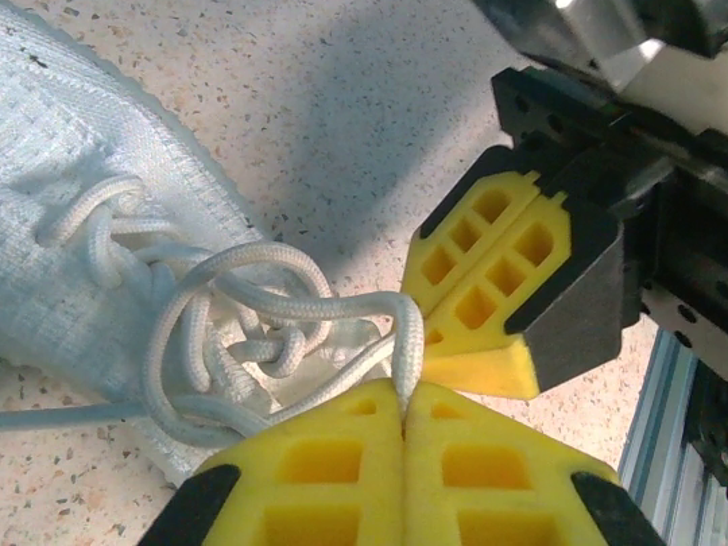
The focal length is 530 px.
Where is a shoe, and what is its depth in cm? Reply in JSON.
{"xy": [128, 277], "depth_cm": 13.2}
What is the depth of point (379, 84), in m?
0.282
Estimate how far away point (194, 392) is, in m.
0.123
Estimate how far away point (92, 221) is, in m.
0.130
